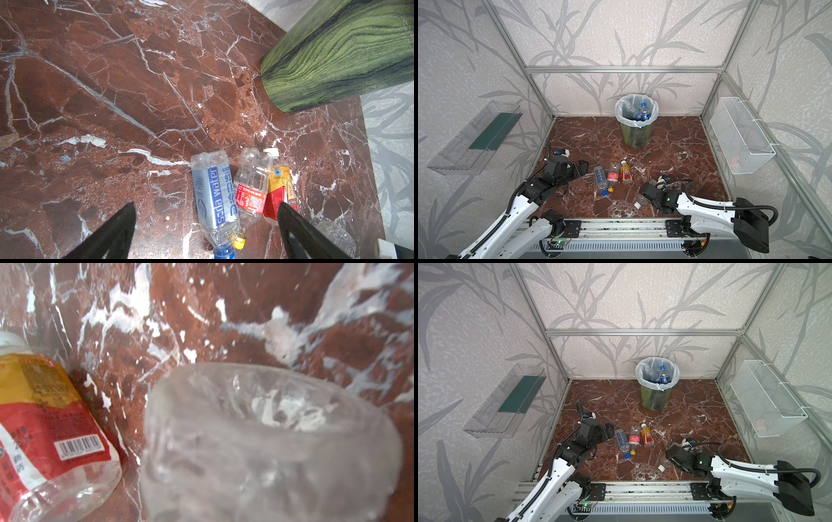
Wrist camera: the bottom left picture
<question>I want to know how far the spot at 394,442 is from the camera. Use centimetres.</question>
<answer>~8.3 cm</answer>
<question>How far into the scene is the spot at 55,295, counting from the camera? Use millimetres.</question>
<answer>~218 mm</answer>
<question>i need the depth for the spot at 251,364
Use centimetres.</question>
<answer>~11.7 cm</answer>
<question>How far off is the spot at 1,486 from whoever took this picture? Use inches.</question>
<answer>~5.6 in</answer>
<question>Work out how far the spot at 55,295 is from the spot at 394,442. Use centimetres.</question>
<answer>~24.5 cm</answer>
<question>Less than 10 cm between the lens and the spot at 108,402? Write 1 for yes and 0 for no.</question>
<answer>0</answer>
